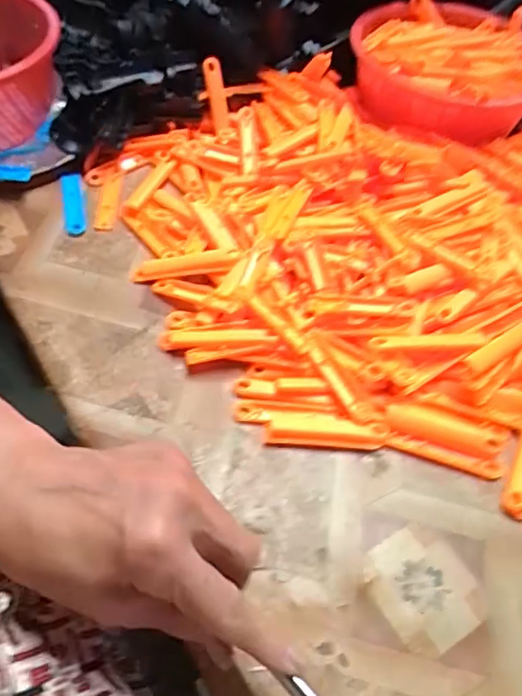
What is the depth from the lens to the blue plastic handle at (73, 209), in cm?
44.6
